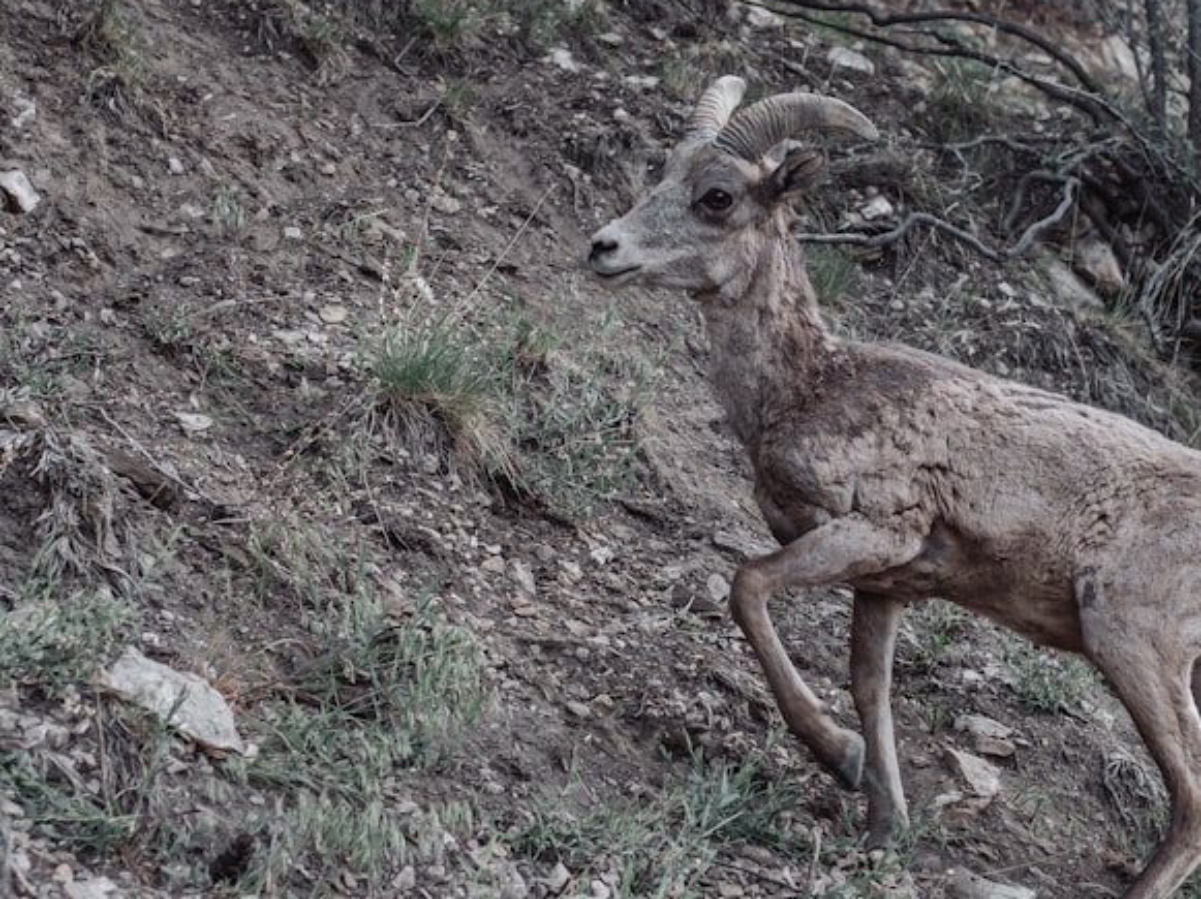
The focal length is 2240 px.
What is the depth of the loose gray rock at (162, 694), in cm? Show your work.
Opposite edges: (103, 669), (244, 752)
Real span ~ 39.0 cm
Span in the image = sqrt((244 - 103)**2 + (752 - 669)**2) = 164 px
Depth = focal length * real span / span in the image = 2240 * 39.0 / 164 = 532.7 cm
